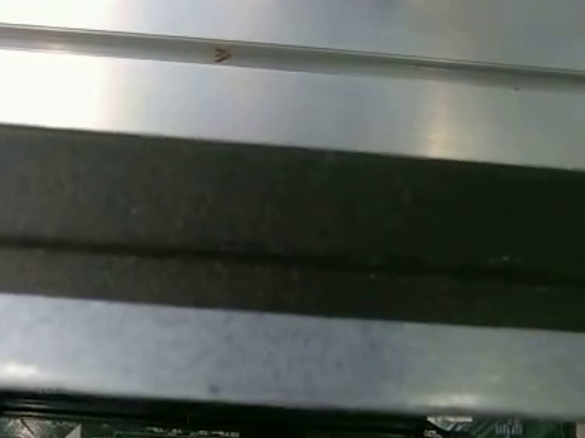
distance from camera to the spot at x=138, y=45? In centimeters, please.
22.1 centimeters
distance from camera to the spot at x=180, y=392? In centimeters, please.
4.1 centimeters
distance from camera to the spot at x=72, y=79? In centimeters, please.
21.5 centimeters
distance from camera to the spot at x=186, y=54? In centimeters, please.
22.4 centimeters
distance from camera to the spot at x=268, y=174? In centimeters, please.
4.2 centimeters
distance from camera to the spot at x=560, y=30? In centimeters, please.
24.7 centimeters
